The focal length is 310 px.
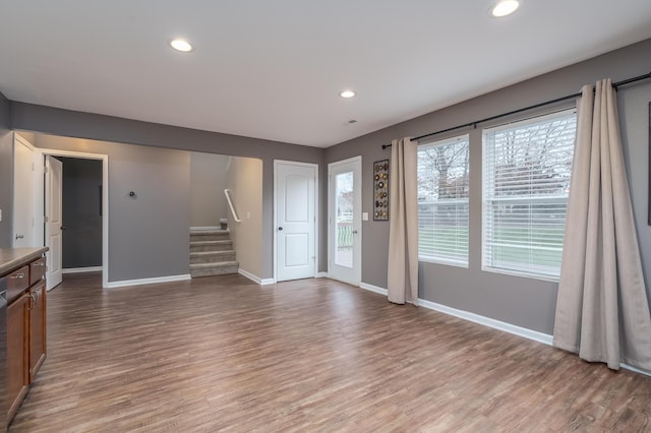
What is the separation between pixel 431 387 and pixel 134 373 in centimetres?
210

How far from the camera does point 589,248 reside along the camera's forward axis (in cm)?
244

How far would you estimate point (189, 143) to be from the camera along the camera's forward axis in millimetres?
4461

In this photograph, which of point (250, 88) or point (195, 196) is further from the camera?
point (195, 196)

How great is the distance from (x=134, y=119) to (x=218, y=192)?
391cm

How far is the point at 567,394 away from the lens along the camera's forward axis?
2.04 metres

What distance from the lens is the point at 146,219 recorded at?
17.2ft

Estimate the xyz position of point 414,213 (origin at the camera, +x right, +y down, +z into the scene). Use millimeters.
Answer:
(1109, -32, 3920)

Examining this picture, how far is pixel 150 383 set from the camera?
2146mm

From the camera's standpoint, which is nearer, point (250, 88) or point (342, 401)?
point (342, 401)

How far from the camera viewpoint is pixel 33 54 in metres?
2.49

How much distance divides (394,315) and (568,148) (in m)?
2.34

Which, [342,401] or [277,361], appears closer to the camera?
[342,401]

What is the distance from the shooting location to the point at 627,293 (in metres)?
2.29

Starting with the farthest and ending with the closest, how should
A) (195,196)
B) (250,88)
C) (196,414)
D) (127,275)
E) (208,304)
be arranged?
(195,196) → (127,275) → (208,304) → (250,88) → (196,414)

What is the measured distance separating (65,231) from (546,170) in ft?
26.3

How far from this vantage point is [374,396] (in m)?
2.00

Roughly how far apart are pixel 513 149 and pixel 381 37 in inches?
71.0

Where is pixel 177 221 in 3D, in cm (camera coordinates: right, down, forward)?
(-259, 8, 551)

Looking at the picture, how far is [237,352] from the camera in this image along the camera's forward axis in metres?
2.64

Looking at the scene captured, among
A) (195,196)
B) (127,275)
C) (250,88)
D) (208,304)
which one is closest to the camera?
(250,88)

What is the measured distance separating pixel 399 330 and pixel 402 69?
2452 mm

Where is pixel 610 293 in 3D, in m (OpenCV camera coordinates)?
(2.10, 0.57, 2.32)
